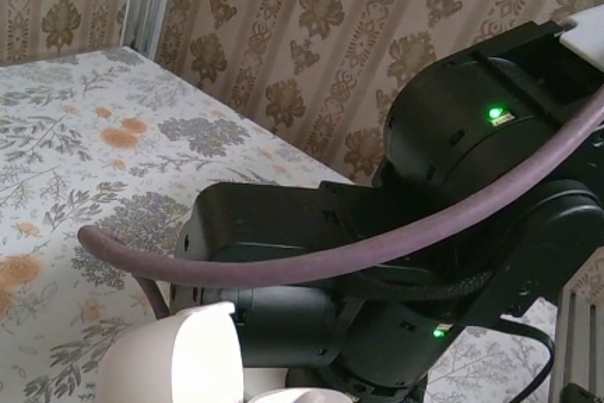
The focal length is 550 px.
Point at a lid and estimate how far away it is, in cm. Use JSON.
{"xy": [169, 378], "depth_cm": 6.6}
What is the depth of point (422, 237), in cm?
15.4
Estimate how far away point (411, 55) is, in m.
0.691
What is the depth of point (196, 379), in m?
0.072
